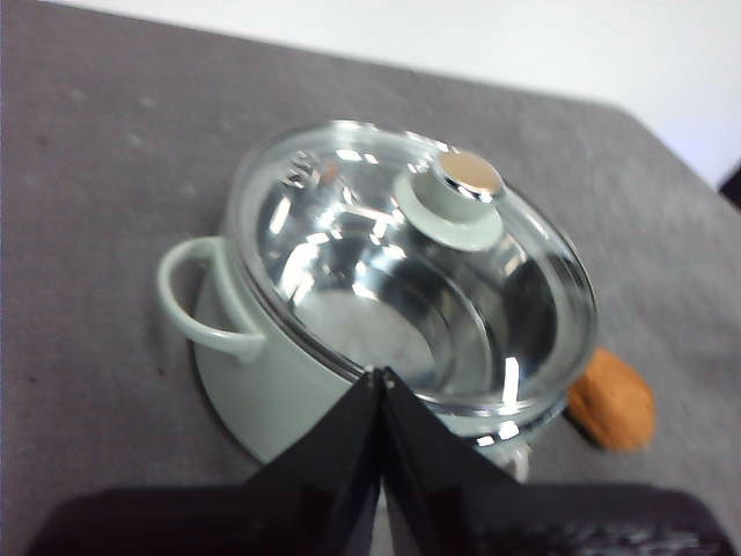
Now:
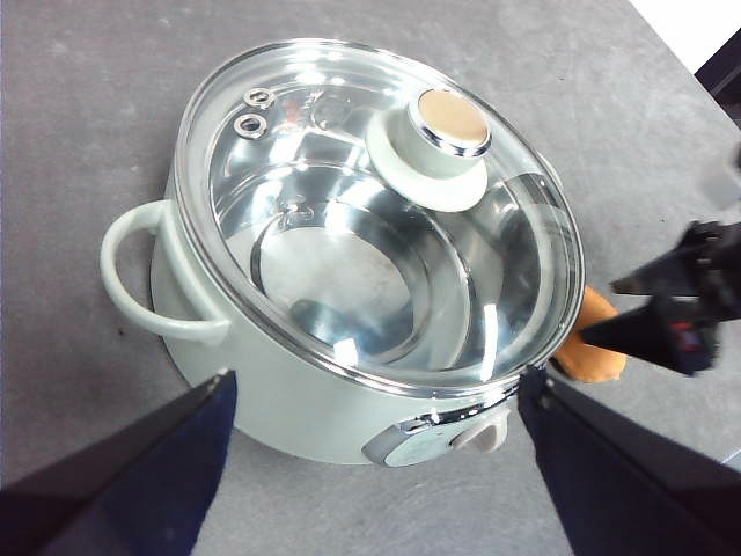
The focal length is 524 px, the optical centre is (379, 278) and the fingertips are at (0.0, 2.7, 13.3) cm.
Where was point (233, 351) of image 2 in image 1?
[266, 369]
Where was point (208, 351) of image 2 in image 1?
[242, 371]
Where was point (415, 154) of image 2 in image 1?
[438, 203]
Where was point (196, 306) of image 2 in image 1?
[236, 324]
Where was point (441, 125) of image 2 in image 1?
[460, 176]
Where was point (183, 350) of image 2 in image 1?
[219, 379]
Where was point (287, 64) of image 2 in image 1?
[328, 142]
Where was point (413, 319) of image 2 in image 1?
[435, 371]
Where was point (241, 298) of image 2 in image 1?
[280, 315]
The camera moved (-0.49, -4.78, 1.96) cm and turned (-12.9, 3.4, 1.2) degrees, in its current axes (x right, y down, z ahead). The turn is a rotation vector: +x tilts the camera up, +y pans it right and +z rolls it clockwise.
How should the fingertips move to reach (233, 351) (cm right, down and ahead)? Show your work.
In image 1: (266, 369)
Lens distortion: small
Corrected for the turn = (266, 369) rotated by (12.9, -3.4, -1.2) degrees = (235, 253)
Shift in y = 253 - 351 = -98 px
Pixels from centre = 253 - 278 = -25 px
Depth = (focal length * move down - pixels from centre * move ahead) / shift = (524 * (-4.78) - (-25) * 1.96) / (-98) = (-2504.72 - (-49)) / (-98) = -2455.72 / (-98) = 25.1 cm
Right of the camera = (x - centre x) * depth / focal length = (233 - 379) * 25.1 / 524 = -7.0 cm
Down from the camera = (y - centre y) * depth / focal length = (351 - 278) * 25.1 / 524 = 3.5 cm
Offset = (right, down, depth) - fingertips = (-7.0, 3.5, 25.1) - (0.0, 2.7, 13.3) = (-7.0, 0.8, 11.8) cm
Is that point where the fingertips would close? no
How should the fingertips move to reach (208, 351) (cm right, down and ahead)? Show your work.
In image 1: (242, 371)
Lens distortion: small
Corrected for the turn = (242, 371) rotated by (12.9, -3.4, -1.2) degrees = (211, 256)
Shift in y = 256 - 351 = -95 px
Pixels from centre = 256 - 278 = -22 px
Depth = (focal length * move down - pixels from centre * move ahead) / shift = (524 * (-4.78) - (-22) * 1.96) / (-95) = (-2504.72 - (-43.12)) / (-95) = -2461.6 / (-95) = 25.9 cm
Right of the camera = (x - centre x) * depth / focal length = (208 - 379) * 25.9 / 524 = -8.5 cm
Down from the camera = (y - centre y) * depth / focal length = (351 - 278) * 25.9 / 524 = 3.6 cm
Offset = (right, down, depth) - fingertips = (-8.5, 3.6, 25.9) - (0.0, 2.7, 13.3) = (-8.5, 0.9, 12.6) cm
Is that point where the fingertips would close? no
